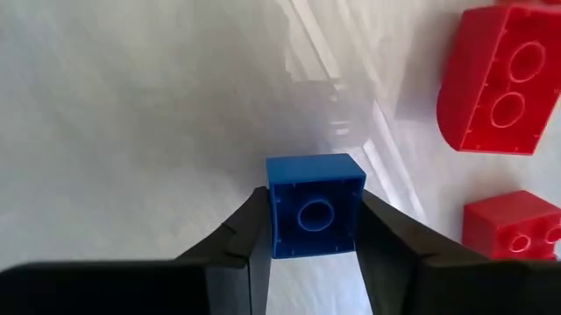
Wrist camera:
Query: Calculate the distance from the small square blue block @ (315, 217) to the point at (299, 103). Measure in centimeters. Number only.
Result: 4.4
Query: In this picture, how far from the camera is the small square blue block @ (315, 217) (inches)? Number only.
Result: 4.0
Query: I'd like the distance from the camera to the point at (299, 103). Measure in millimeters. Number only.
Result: 112
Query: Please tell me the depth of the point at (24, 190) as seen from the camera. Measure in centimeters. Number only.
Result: 11.1
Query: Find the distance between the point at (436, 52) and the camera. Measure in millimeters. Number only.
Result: 112
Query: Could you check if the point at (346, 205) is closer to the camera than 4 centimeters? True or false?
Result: false
